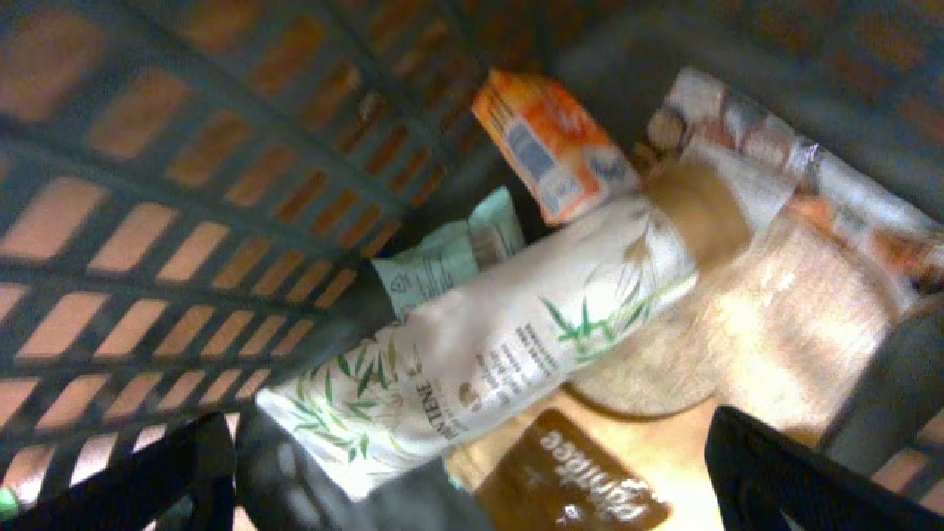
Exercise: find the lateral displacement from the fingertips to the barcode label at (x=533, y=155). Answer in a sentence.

The lateral offset of the barcode label at (x=533, y=155) from the gripper fingertips is 27 millimetres to the right.

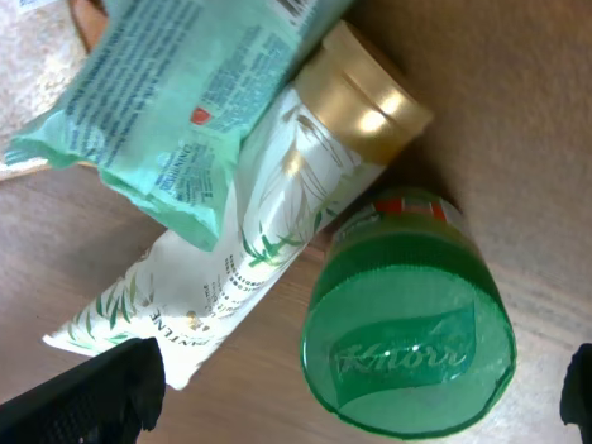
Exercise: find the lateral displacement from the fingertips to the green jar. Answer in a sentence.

The lateral offset of the green jar from the gripper fingertips is 16 millimetres to the right.

